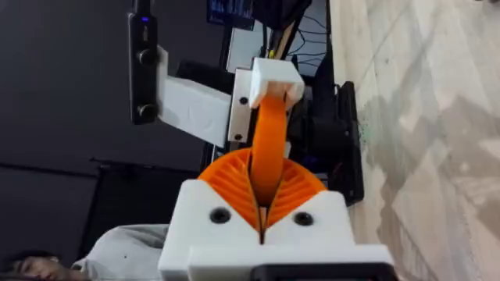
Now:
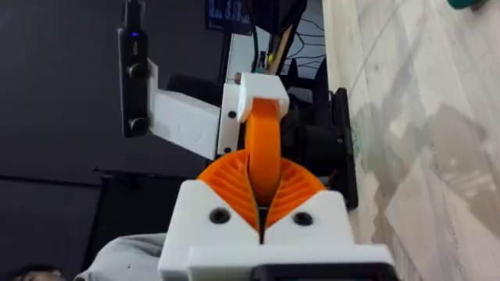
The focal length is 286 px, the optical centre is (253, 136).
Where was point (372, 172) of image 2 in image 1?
[379, 165]
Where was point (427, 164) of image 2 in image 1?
[439, 157]
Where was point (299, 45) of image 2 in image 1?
[300, 42]
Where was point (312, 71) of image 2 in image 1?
[312, 68]
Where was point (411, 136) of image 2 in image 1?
[422, 128]
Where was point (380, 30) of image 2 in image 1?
[391, 24]
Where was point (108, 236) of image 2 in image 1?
[106, 225]
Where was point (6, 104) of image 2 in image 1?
[2, 92]
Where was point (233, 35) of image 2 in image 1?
[233, 29]
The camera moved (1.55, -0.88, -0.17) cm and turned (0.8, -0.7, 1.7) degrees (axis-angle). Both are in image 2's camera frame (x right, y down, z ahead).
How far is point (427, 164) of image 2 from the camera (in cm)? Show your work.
Same point in image 1: (439, 157)
Lens distortion: small
With the camera's turn undone = (439, 157) rotated by (-0.8, 0.7, -1.7) degrees = (445, 156)
Shift in x = 445 − 427 = 18 px
Pixels from centre = 445 − 253 = 192 px
Depth = (focal length × move right − pixels from centre × move ahead) / shift = (286 × 1.55 − 192 × (-0.17)) / 18 = (443.3 − (-32.64)) / 18 = 475.94 / 18 = 26.4 cm
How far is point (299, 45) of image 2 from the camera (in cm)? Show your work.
Same point in image 1: (300, 42)
Lens distortion: small
With the camera's turn undone = (300, 42) rotated by (-0.8, 0.7, -1.7) degrees = (301, 45)
Shift in x = 301 − 299 = 2 px, too small to triangulate
Depth by eye ≈ 236.7 cm
